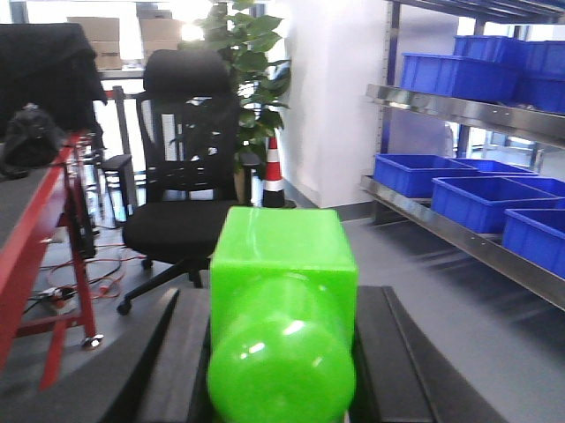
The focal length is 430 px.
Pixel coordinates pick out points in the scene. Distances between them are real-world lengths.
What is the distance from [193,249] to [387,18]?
5.187ft

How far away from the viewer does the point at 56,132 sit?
1.474 meters

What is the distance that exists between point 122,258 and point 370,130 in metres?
1.552

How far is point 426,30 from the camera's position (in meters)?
2.478

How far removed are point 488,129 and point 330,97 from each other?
938 millimetres

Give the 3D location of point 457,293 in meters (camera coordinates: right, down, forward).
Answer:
(0.852, 0.466, 2.012)

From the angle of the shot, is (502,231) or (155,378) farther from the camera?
(502,231)

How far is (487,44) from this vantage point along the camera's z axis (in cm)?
214.3

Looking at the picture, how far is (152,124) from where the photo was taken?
6.503ft

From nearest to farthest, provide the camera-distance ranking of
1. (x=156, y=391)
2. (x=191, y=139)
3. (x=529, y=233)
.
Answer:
(x=156, y=391), (x=529, y=233), (x=191, y=139)

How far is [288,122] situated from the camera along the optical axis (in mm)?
2930

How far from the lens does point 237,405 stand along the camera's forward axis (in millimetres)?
76

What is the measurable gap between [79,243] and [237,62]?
1491mm

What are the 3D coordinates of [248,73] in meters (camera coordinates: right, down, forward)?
(-0.149, -0.749, 2.755)

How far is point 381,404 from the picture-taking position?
0.071m

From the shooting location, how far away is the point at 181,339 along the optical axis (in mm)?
91

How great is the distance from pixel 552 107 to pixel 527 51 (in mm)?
326

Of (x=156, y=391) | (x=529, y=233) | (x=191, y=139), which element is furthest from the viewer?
(x=191, y=139)

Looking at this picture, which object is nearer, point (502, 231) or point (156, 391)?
point (156, 391)

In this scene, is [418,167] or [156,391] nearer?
[156,391]

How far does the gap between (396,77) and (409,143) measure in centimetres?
45.4

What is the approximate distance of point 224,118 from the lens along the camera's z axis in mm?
2011

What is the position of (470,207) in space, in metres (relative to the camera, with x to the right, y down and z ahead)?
(0.835, 0.066, 1.848)
